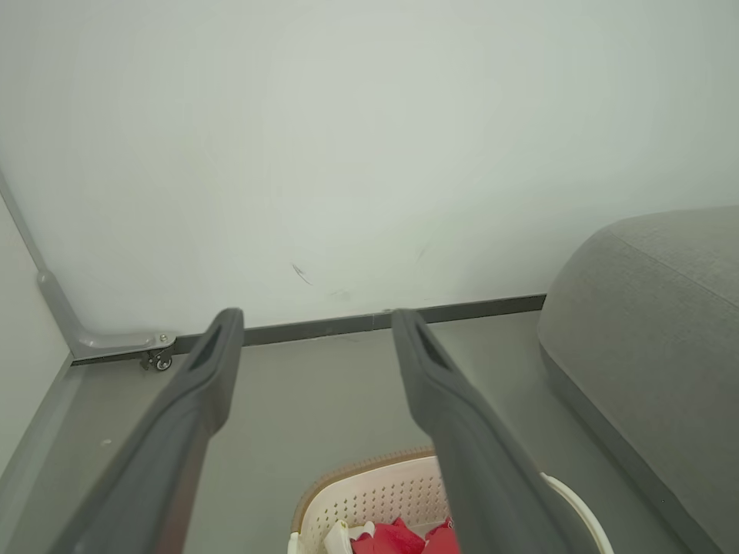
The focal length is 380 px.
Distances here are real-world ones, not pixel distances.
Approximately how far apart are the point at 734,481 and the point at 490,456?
54.1 centimetres

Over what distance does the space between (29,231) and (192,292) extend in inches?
12.49

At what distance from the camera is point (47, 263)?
2.174 feet

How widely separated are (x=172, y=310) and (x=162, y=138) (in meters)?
0.36

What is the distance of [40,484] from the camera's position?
0.53 meters

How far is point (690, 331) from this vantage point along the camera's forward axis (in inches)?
18.33

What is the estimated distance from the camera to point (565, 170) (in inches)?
32.74

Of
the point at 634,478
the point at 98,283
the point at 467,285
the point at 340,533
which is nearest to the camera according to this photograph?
the point at 340,533

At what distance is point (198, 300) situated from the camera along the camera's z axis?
78.4cm

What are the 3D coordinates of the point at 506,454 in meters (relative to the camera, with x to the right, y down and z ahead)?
(0.022, 0.029, 0.062)

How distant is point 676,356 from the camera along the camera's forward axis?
1.565 ft

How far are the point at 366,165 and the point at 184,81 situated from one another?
345mm

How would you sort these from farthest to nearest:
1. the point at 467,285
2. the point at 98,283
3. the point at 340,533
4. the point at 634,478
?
the point at 467,285
the point at 98,283
the point at 634,478
the point at 340,533

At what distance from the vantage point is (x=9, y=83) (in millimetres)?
526

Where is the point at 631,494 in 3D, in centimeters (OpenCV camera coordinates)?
(41.1, 34.1, 60.2)

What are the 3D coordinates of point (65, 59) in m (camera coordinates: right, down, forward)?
(-0.476, -0.346, 0.534)

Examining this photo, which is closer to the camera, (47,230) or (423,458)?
(423,458)

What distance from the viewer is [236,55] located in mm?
593

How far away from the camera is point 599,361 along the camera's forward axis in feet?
1.92

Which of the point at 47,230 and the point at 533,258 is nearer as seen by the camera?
the point at 47,230

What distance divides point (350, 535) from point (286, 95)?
2.222 ft

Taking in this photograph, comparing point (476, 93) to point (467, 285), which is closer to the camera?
point (476, 93)

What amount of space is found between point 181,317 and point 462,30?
2.531 feet
